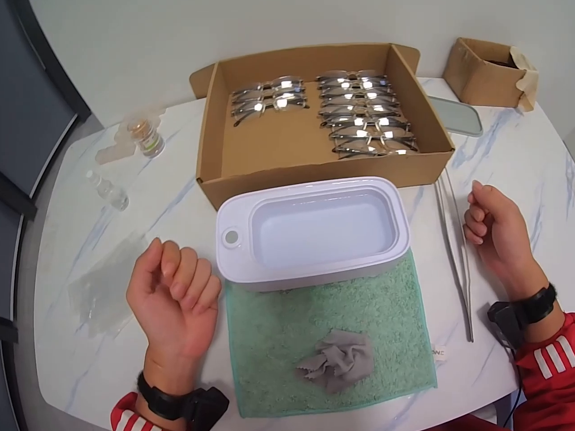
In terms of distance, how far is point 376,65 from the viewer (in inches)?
18.60

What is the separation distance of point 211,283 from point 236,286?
0.258 ft

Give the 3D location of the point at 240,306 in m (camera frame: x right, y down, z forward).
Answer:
(-0.062, 0.114, 0.336)

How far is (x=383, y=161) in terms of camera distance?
0.314 meters

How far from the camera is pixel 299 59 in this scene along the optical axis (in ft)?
1.512

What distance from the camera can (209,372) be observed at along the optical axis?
30.1cm

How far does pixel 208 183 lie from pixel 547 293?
0.439m

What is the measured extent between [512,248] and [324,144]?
1.010 ft

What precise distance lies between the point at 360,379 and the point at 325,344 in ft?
0.197

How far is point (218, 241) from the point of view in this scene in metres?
0.297

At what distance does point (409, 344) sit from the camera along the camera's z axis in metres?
0.284

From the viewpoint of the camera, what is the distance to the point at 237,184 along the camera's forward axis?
0.320 meters

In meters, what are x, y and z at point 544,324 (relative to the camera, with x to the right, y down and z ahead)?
(0.308, 0.138, 0.205)

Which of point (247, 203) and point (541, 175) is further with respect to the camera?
point (541, 175)

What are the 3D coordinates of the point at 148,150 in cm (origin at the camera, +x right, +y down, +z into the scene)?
(-25.8, -11.6, 44.8)

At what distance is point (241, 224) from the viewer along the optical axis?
30.2 centimetres

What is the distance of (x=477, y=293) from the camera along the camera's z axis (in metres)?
0.294

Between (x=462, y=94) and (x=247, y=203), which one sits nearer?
(x=247, y=203)

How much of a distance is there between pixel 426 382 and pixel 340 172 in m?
0.284

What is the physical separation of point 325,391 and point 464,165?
0.397 m

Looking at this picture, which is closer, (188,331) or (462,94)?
(188,331)
